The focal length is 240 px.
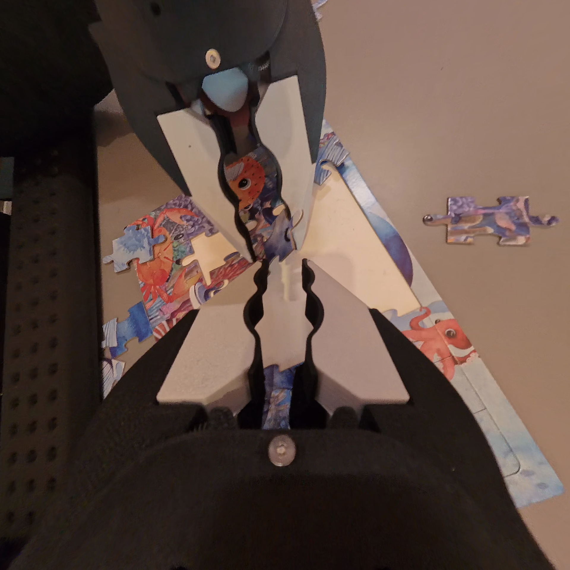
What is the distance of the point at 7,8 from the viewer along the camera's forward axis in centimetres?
17.2

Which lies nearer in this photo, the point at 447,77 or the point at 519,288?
the point at 519,288

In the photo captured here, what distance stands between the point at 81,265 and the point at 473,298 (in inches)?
12.72

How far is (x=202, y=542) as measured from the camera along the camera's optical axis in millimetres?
38

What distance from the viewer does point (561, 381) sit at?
138mm

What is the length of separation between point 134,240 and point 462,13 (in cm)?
34.1

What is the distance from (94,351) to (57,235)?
0.119 meters

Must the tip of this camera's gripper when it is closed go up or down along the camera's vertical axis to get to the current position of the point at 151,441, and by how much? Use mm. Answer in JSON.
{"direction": "down", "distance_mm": 50}

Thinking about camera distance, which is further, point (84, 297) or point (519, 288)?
point (84, 297)

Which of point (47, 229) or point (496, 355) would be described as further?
point (47, 229)

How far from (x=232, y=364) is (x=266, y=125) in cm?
11.6

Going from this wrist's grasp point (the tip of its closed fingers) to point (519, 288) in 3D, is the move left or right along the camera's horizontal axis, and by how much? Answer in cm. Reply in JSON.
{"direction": "right", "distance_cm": 14.8}

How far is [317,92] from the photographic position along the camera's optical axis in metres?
0.115

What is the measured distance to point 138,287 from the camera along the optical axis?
0.734 ft

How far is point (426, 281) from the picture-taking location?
165 millimetres

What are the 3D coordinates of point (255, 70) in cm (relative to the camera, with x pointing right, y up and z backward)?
(-1.4, 9.9, -11.0)

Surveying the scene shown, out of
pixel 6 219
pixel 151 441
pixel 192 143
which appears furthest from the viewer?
pixel 6 219

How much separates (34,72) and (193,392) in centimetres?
31.7

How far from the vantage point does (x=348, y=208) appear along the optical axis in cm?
18.8

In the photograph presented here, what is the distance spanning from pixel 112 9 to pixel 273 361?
194 millimetres

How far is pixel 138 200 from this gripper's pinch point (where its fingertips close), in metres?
0.186

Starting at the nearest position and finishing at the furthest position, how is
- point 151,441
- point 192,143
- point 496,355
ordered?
point 151,441 → point 192,143 → point 496,355

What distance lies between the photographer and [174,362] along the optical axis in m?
0.072

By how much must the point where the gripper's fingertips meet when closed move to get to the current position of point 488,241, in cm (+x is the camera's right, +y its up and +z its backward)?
(13.6, 1.4, -0.8)

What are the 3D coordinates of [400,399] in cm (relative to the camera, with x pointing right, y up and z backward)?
(3.1, -3.0, -6.3)

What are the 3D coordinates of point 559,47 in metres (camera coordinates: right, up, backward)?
(0.197, 0.170, -0.171)

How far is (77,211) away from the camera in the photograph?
9.30 inches
